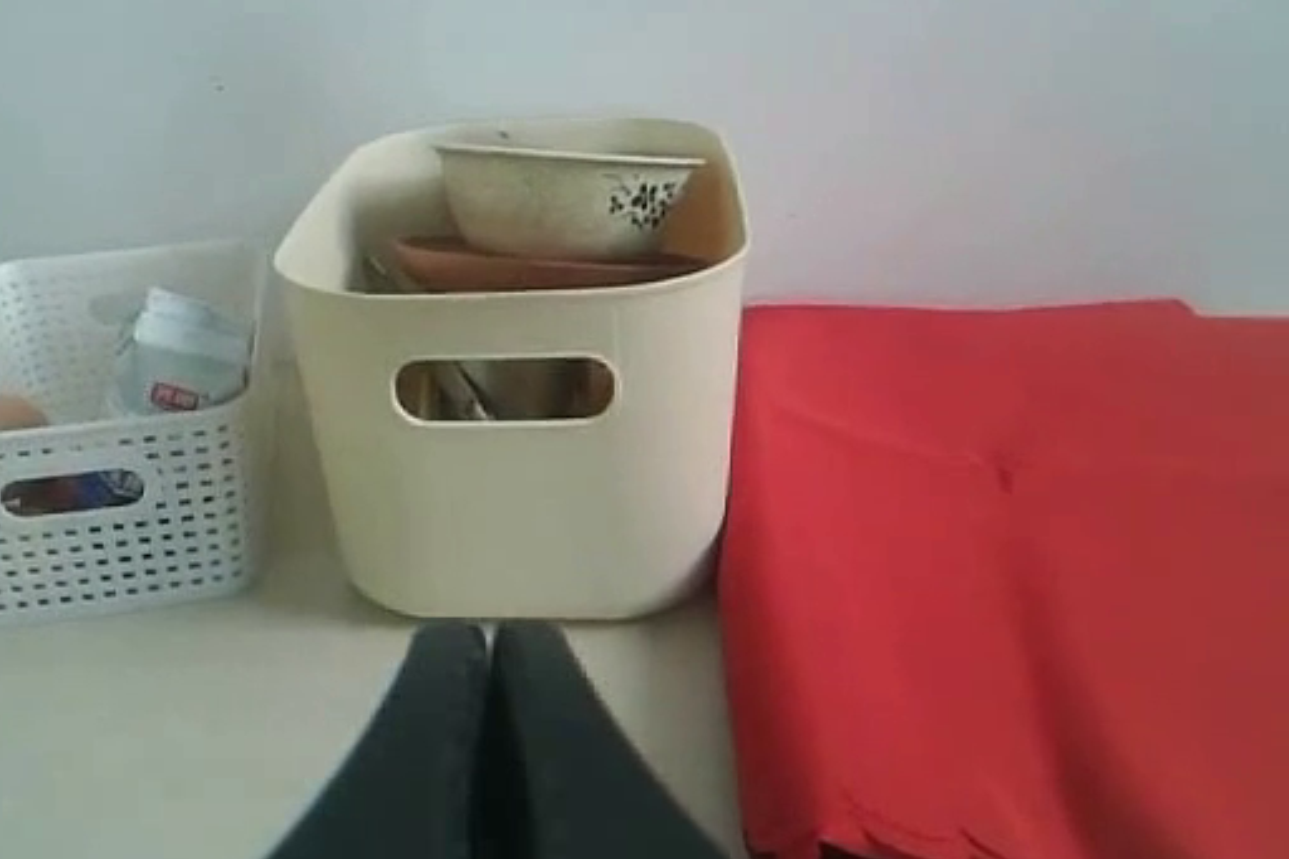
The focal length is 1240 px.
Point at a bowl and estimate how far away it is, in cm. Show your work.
Location: (522, 200)
Endpoints: (446, 196), (672, 211)
Span in pixels = √((672 − 446)² + (211 − 196)²) = 226 px
Actual span ≈ 10.3 cm
Depth = focal length × actual span / span in pixels = 1240 × 10.3 / 226 = 56.5 cm
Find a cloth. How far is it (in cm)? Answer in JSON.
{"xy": [1008, 542], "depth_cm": 48.8}
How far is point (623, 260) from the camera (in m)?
0.548
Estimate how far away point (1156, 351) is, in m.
0.619
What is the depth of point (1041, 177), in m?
0.646
